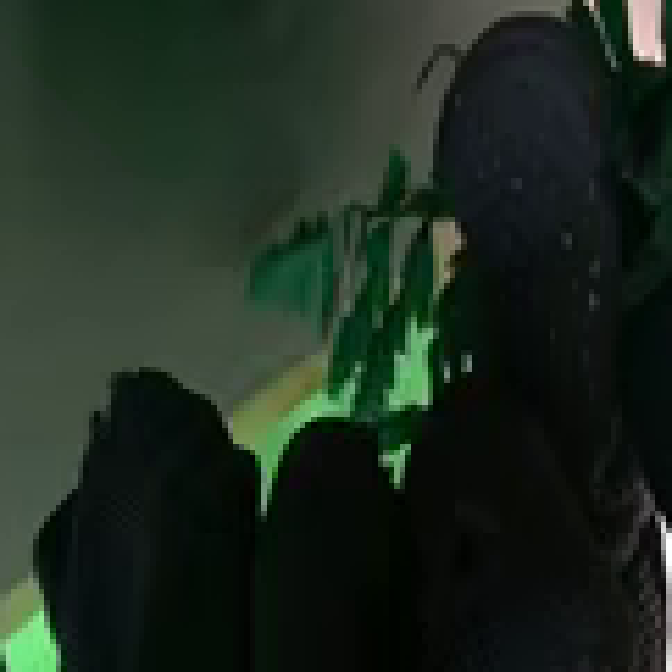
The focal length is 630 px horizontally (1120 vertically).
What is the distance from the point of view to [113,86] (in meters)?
0.118

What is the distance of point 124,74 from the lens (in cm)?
11.8

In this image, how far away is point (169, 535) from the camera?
82 millimetres

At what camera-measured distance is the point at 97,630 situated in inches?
3.35

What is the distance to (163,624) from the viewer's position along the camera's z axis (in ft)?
0.261
